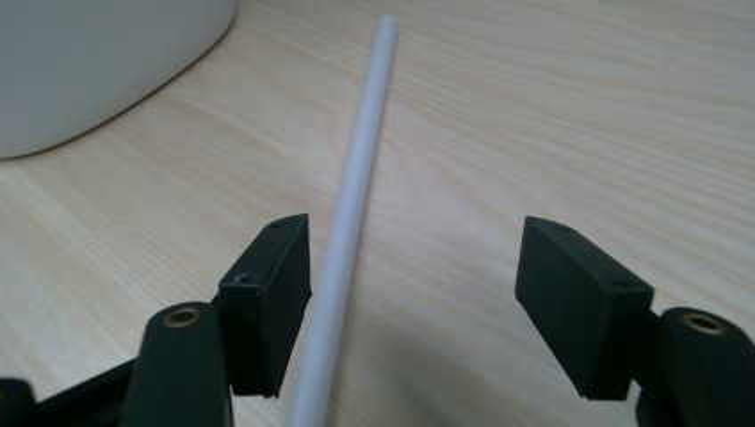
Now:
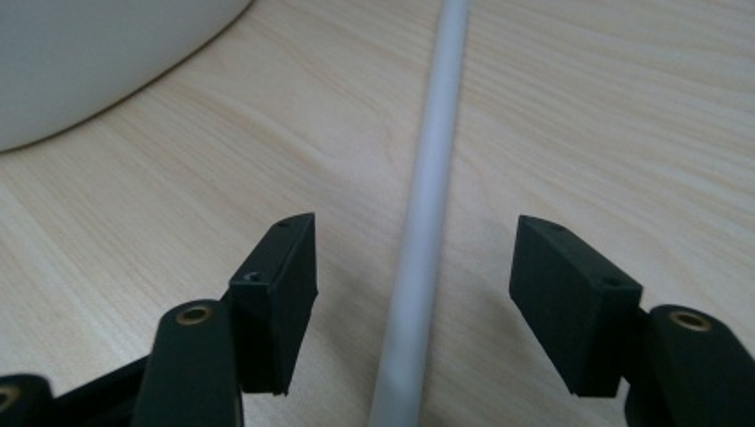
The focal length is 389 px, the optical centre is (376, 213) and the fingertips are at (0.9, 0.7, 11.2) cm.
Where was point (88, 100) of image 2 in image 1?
[96, 111]
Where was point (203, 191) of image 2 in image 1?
[190, 175]
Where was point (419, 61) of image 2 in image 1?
[358, 72]
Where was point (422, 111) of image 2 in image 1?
[357, 109]
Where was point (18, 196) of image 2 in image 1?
[44, 187]
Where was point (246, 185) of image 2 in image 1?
[224, 170]
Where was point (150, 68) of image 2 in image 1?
[145, 86]
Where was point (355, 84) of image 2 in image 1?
[307, 91]
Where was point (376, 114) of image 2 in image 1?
[323, 113]
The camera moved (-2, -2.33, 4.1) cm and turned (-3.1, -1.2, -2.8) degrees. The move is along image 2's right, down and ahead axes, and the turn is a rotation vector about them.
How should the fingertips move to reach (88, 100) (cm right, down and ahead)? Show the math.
Match in image 1: (96, 111)
Lens distortion: small
Corrected for the turn = (96, 111) rotated by (3.1, 1.2, 2.8) degrees = (109, 76)
Shift in y = 76 - 100 = -24 px
Pixels from centre = 76 - 213 = -137 px
Depth = (focal length * move down - pixels from centre * move ahead) / shift = (389 * (-2.33) - (-137) * 4.1) / (-24) = (-906.37 - (-561.7)) / (-24) = -344.67 / (-24) = 14.4 cm
Right of the camera ~ -10.9 cm
Down from the camera ~ -4.2 cm
From the fingertips = (right, down, depth) - fingertips = (-10.9, -4.2, 14.4) - (0.9, 0.7, 11.2) = (-11.8, -4.9, 3.2) cm
Between the fingers? no
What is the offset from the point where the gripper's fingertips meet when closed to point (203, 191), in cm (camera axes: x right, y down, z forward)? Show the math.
Match in image 1: (190, 175)
Lens distortion: small
Corrected for the turn = (190, 175) rotated by (3.1, 1.2, 2.8) degrees = (201, 145)
Shift in y = 145 - 191 = -46 px
Pixels from centre = 145 - 213 = -68 px
Depth = (focal length * move down - pixels from centre * move ahead) / shift = (389 * (-2.33) - (-68) * 4.1) / (-46) = (-906.37 - (-278.8)) / (-46) = -627.57 / (-46) = 13.6 cm
Right of the camera = (x - centre x) * depth / focal length = (203 - 376) * 13.6 / 389 = -6.0 cm
Down from the camera = (y - centre y) * depth / focal length = (191 - 213) * 13.6 / 389 = -0.8 cm
From the fingertips = (right, down, depth) - fingertips = (-6.0, -0.8, 13.6) - (0.9, 0.7, 11.2) = (-6.9, -1.5, 2.4) cm
Between the fingers? no
